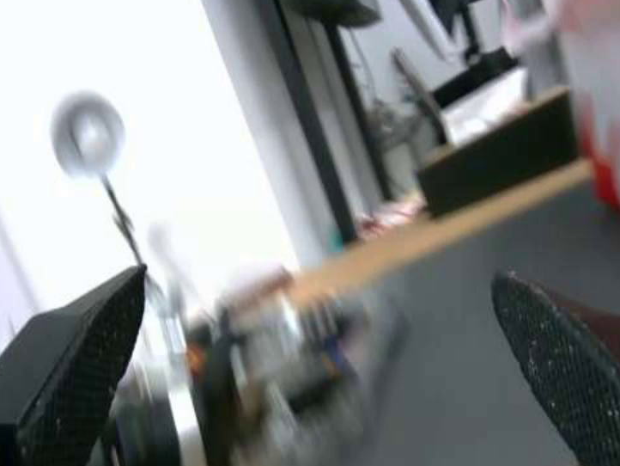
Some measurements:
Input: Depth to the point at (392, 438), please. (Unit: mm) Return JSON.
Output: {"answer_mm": 325}
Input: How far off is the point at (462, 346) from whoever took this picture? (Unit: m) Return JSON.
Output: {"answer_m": 0.38}
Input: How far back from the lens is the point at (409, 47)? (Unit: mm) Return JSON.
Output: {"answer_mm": 2655}
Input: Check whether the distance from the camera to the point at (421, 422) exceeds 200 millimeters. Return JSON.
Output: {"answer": true}
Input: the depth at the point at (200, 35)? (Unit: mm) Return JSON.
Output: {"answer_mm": 894}
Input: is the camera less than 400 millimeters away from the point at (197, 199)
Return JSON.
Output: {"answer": false}
